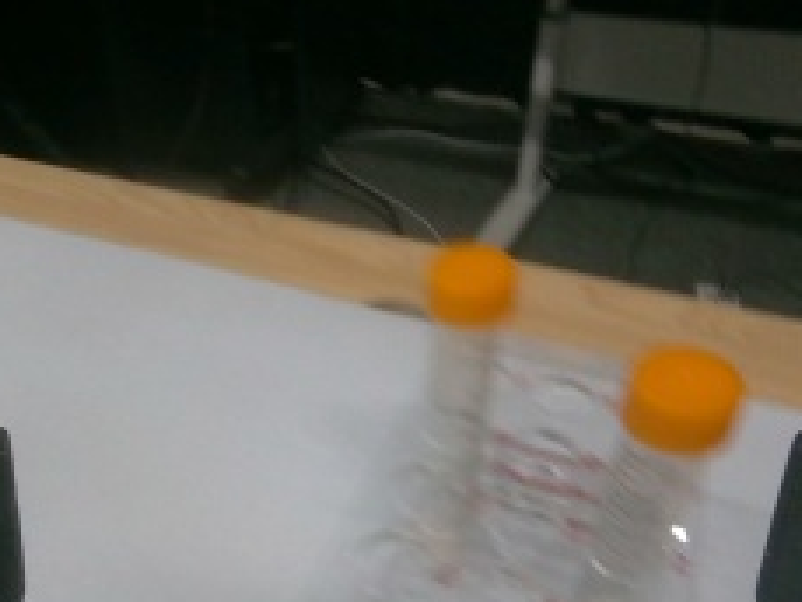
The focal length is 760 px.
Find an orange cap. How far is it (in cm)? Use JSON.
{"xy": [684, 390], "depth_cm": 14.0}
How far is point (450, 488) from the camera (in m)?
0.214
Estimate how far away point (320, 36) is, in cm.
165.3
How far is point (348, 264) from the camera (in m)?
0.435
